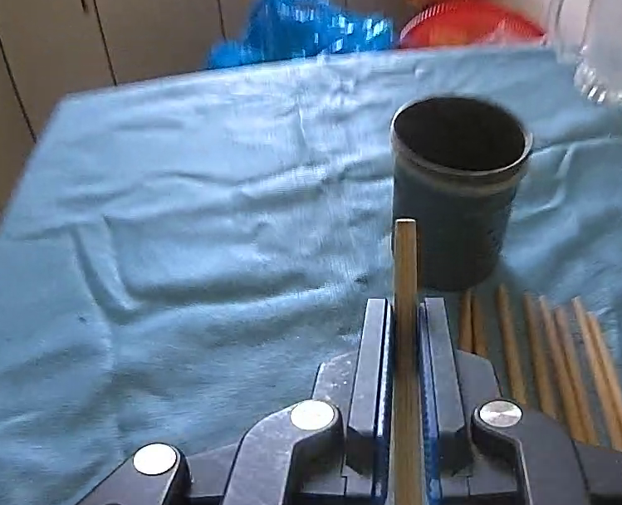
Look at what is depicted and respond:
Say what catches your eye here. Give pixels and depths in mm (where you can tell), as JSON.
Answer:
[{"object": "glass mug", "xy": [614, 36]}, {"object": "dark empty cup", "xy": [458, 189], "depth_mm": 259}, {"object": "blue cloth", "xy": [178, 227], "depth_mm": 388}, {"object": "wooden chopstick", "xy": [407, 418]}]

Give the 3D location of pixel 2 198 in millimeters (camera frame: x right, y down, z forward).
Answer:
(-936, -124, 1329)

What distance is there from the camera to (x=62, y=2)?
4.047 ft

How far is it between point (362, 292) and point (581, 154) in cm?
24.5

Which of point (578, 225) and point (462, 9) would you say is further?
point (462, 9)

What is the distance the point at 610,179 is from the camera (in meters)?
0.379

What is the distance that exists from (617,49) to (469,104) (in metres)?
0.273

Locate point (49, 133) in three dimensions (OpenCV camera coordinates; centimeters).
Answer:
(-29.3, -11.8, 50.0)

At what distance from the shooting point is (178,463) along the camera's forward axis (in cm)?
7.6

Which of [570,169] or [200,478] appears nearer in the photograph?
[200,478]

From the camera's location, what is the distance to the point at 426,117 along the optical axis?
30.0 centimetres

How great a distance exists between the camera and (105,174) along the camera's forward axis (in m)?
0.441

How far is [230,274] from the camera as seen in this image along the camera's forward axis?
0.351 metres

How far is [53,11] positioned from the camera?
1.245m

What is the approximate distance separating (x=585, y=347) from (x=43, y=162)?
1.636 feet

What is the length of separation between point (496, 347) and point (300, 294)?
12.9 cm

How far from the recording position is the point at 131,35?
52.84 inches

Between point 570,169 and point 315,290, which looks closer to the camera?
point 315,290
